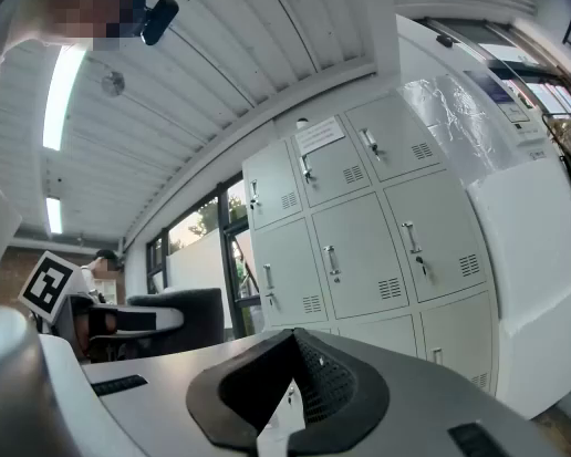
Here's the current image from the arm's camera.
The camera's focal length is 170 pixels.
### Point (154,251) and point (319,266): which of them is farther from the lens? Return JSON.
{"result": "point (154,251)"}

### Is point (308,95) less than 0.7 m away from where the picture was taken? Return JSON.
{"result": false}

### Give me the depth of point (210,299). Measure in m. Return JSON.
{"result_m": 0.20}

